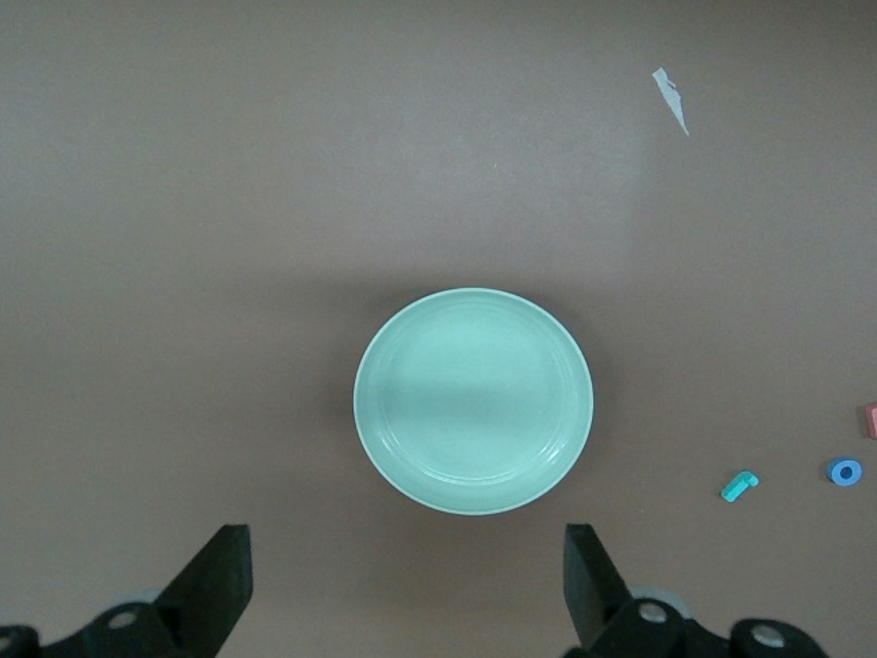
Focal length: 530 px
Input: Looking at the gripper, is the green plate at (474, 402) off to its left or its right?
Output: right
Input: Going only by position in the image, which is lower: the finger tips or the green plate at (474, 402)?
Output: the finger tips
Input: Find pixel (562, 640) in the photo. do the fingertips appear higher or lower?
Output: higher
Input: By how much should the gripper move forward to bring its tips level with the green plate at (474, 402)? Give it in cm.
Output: 29.5
